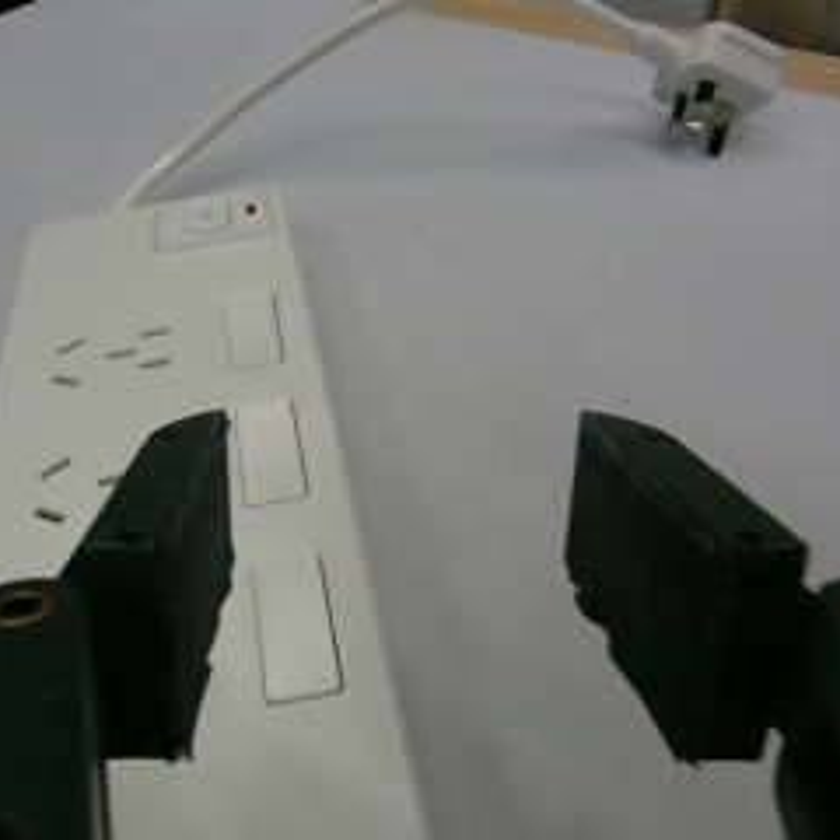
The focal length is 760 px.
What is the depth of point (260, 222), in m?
0.23
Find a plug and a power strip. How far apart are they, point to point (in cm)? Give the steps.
Plug: at (719, 68), depth ≈ 26.7 cm
Power strip: at (162, 334), depth ≈ 20.4 cm
Difference across the image ≈ 20.8 cm
Depth difference = 26.7 - 20.4 = 6.3 cm
Straight-line distance = √(difference across the image² + depth difference²) = √(20.8² + 6.3²) = 21.7 cm
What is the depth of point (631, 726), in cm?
14.6
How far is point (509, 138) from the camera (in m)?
0.31
